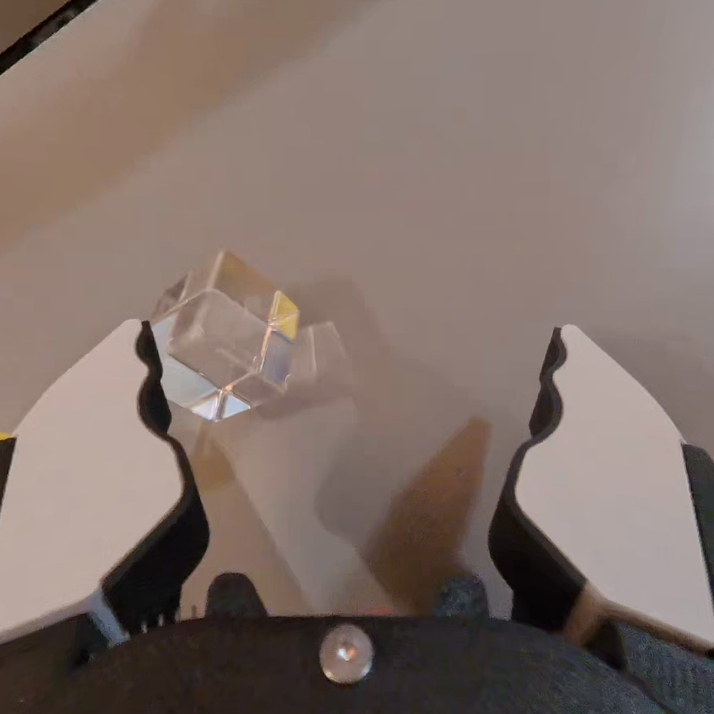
Please tell me whether the surface at (383, 547) or the grey table seen at (542, 104) is farther from the camera. Format: JSON
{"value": "grey table seen at (542, 104)"}
Compute the depth of the surface at (489, 440) in camera coordinates. Measure in mm. Format: JSON
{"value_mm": 158}
The surface at (262, 149): more than 300 mm from the lens or not? Format: JSON
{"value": false}
Give me the range from the camera to the surface at (629, 432). Measure in mm. Format: JSON
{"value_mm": 85}
Work out how much farther the surface at (493, 362) lies from the camera than the surface at (547, 541) does. Measure in mm. Format: JSON
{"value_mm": 98}
I want to know how far the surface at (90, 319) is from the grey table seen at (542, 104). Measure in mm. Format: JSON
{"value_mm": 223}
Would you say the surface at (90, 319) sits under 490 mm away from the camera? Format: JSON
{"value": true}
